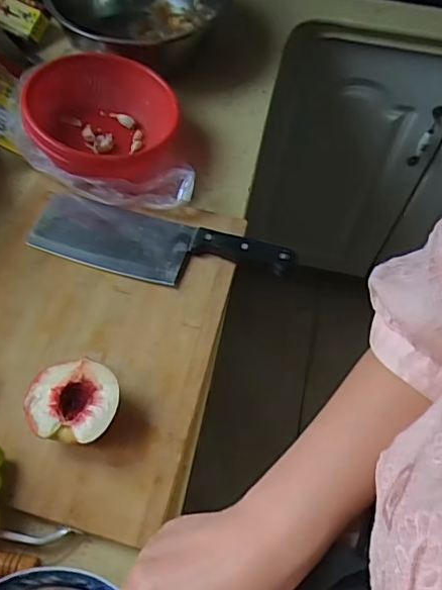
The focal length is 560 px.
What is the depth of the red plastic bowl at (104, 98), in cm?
62.9
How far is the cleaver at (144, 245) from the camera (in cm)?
59.1
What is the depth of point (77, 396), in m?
0.475
